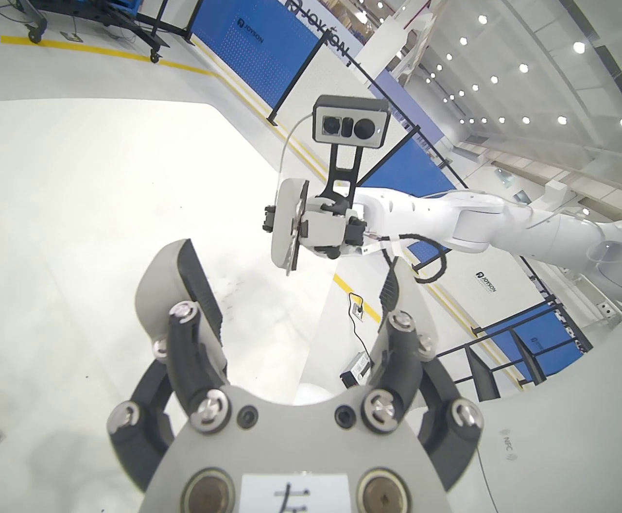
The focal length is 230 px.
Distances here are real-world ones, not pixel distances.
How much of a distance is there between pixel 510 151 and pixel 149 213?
7.322 m

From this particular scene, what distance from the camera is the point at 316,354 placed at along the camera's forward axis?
1336mm

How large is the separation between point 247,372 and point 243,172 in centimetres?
46.6

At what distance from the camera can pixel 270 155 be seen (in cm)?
252.7

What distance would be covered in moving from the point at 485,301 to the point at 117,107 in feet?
14.212

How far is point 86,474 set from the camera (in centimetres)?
16.7

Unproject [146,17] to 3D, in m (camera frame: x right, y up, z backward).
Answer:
(-1.624, 2.488, -2.171)

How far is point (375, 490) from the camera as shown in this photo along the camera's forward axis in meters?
0.047

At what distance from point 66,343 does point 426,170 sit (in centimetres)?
325.6

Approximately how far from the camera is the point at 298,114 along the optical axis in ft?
9.805

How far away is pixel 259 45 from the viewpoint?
2665 mm

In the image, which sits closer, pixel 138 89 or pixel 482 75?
pixel 138 89

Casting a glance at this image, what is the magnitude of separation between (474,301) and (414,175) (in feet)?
7.022

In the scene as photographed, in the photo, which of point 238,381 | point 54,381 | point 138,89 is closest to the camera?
point 54,381

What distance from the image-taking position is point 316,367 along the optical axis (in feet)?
4.216

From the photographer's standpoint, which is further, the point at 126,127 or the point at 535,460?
the point at 126,127

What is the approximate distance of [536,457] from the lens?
24.0cm

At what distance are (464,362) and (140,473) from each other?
11.179 feet

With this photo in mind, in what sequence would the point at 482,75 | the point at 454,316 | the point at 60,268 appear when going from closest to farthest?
the point at 60,268 → the point at 454,316 → the point at 482,75

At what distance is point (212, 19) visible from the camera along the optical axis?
264.1 cm

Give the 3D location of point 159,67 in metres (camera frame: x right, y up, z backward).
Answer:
(-1.291, 1.695, -1.967)

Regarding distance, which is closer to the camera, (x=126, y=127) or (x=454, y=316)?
(x=126, y=127)

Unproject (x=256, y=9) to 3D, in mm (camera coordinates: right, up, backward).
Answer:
(-533, 2845, -2488)
